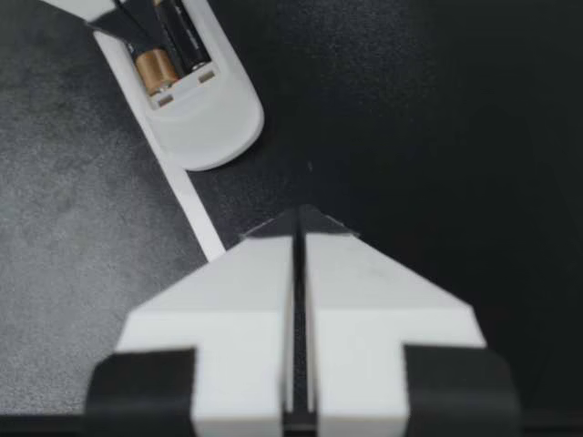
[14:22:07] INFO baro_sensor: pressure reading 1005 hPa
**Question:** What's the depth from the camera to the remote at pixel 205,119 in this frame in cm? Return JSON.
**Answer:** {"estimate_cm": 23.7}

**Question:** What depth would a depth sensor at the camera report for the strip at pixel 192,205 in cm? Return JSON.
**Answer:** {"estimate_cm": 26.0}

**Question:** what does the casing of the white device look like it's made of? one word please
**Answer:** plastic

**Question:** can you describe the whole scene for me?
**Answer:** a white device with rounded corners sits near the top left with its battery compartment open and batteries visible inside. a thin white line runs diagonally across the dark surface under it. the gripper's white and black fingers come in from the bottom of the view.

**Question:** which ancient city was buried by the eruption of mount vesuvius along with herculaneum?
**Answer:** pompeii

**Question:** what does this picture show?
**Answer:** a robot gripper is pointed at a dark surface where a white device with an open battery compartment is lying.

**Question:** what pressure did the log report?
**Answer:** the log reported a pressure of 1005 hPa.

